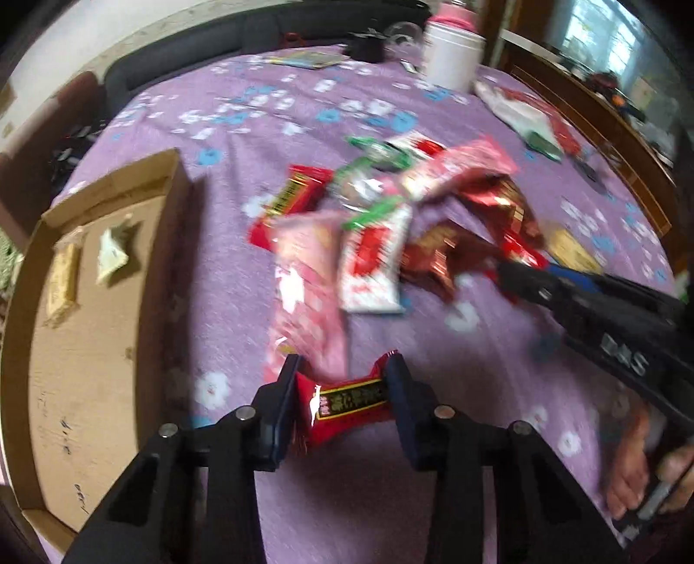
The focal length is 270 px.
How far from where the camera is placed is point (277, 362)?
4.78 inches

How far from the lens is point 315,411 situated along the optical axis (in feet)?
0.303

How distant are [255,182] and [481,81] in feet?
1.259

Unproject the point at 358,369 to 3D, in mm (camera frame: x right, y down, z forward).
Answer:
(6, 39, 129)

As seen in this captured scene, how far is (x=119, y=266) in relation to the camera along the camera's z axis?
0.431ft

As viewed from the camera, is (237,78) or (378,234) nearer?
(378,234)

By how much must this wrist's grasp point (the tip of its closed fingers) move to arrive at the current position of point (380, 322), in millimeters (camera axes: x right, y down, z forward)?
(19, -19, 9)

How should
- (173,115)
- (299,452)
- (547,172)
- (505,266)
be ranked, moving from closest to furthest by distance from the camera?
(299,452) → (505,266) → (547,172) → (173,115)

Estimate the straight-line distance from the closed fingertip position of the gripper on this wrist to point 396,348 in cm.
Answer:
2.7

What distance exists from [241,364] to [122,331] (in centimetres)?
9.0

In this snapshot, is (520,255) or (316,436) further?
(520,255)

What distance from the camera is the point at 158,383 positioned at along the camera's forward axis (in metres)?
0.106

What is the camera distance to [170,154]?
14.8 cm

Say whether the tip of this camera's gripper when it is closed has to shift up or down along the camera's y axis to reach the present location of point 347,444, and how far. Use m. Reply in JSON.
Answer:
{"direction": "down", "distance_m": 0.038}

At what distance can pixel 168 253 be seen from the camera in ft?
0.450

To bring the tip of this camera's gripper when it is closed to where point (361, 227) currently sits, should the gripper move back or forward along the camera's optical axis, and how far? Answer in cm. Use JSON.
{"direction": "forward", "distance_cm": 2.2}

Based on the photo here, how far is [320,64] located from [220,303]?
0.395m

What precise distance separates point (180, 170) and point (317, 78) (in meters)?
0.247

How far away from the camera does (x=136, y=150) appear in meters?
0.212

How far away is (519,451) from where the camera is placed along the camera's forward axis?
0.177 feet

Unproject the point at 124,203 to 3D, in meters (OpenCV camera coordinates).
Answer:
(-0.196, -0.079, 0.166)

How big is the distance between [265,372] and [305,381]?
0.035 metres

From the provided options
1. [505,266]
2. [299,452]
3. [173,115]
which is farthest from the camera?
[173,115]

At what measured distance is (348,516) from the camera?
0.311ft

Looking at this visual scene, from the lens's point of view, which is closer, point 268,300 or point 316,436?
point 316,436

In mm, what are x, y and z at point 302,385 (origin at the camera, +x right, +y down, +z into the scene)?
(-17, 37, 99)

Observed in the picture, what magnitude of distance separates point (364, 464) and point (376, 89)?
0.372m
